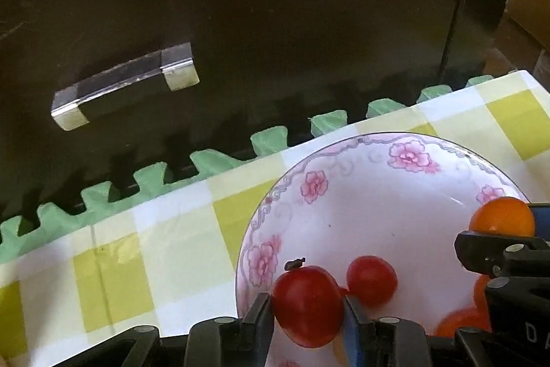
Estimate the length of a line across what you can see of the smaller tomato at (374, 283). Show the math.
Actual size ≈ 3.0 cm
Edge pixels: (351, 262), (391, 298)
Size in pixels = √((391 − 351)² + (298 − 262)²) = 54 px
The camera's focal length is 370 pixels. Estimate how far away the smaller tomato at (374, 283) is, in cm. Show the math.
Depth = focal length × actual size ÷ size in pixels = 370 × 3.0 ÷ 54 = 20.6 cm
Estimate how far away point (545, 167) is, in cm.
25.1
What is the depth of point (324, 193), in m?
0.228
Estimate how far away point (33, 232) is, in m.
0.236
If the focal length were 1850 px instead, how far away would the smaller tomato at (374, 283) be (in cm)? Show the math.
Depth = focal length × actual size ÷ size in pixels = 1850 × 3.0 ÷ 54 = 102.8 cm
